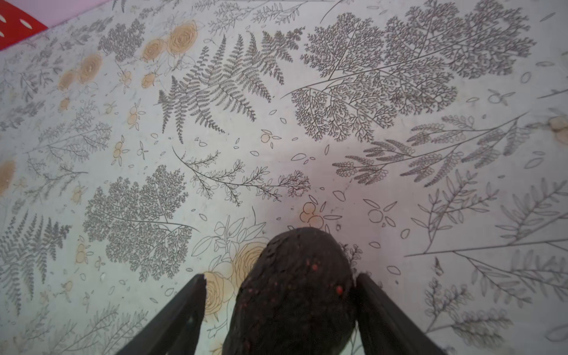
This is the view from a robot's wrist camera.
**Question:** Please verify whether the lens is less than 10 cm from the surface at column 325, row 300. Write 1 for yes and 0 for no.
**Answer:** 1

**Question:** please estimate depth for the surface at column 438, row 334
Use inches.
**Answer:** 4.0 in.

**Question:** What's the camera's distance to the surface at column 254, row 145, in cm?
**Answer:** 16.1 cm.

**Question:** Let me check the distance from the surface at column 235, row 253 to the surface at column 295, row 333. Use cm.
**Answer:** 8.1 cm.

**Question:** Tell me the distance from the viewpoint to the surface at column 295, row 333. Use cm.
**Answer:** 7.2 cm.

